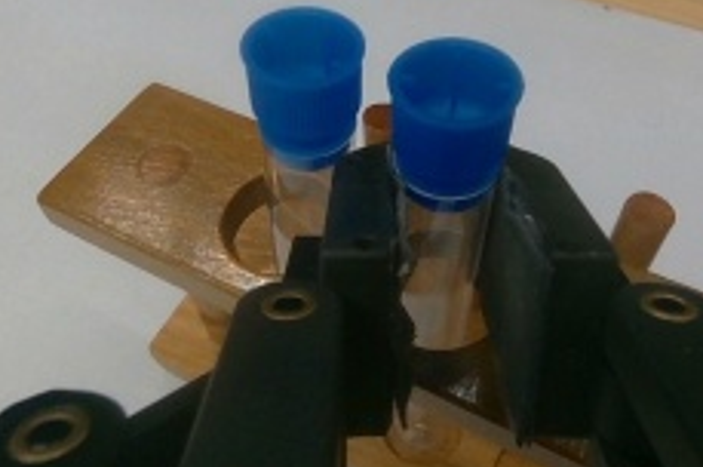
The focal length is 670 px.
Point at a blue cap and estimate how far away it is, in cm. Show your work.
Location: (305, 44)
Edges: (302, 7), (302, 167)
Apparent size = 167 - 7 = 160 px
Physical size ≈ 1.9 cm
Distance = focal length * physical size / apparent size = 670 * 1.9 / 160 = 8.0 cm
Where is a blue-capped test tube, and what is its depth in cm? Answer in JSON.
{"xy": [452, 78], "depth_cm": 7.5}
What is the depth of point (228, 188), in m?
0.123
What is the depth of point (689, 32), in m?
0.269
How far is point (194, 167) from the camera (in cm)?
12.6
